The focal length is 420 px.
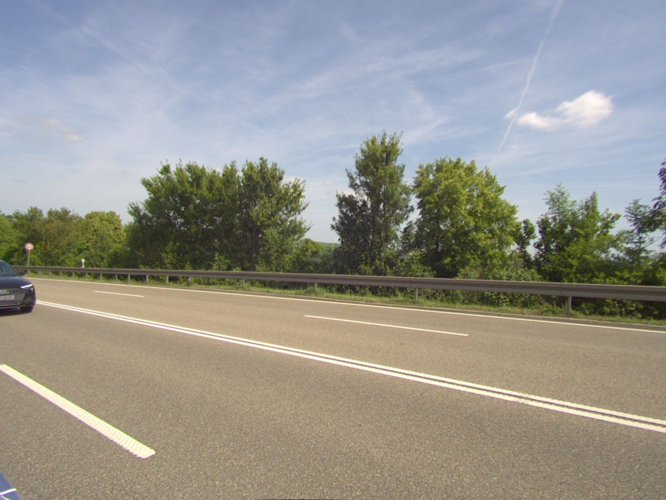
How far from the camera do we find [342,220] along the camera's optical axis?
725 inches

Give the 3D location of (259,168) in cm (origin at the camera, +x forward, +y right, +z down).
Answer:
(2264, -408, -437)

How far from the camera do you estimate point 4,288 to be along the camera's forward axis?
1109 cm

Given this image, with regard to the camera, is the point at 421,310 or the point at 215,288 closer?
the point at 421,310

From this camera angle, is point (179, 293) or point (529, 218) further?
point (179, 293)

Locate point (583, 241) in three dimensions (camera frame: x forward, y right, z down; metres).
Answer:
(14.62, 8.38, -0.27)

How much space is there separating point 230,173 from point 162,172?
4594mm

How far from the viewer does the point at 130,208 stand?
2645cm

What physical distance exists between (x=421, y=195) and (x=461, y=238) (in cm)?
344

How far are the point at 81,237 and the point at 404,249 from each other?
109ft

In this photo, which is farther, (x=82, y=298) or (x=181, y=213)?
(x=181, y=213)

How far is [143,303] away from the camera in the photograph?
1344 cm

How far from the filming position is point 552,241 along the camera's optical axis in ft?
45.1

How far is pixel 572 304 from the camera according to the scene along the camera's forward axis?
1301 centimetres

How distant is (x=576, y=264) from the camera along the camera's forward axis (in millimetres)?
12816

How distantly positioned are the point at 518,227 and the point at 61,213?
4239 cm

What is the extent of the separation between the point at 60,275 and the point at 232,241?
15758 mm

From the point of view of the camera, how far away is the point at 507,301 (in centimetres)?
1363

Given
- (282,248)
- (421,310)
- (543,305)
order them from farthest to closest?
(282,248)
(543,305)
(421,310)

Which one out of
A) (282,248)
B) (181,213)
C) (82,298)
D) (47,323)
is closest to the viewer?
(47,323)

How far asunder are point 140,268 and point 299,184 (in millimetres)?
11013

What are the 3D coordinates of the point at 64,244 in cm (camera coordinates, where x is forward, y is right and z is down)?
(3477, -2350, -43)

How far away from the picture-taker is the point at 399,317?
1042 cm
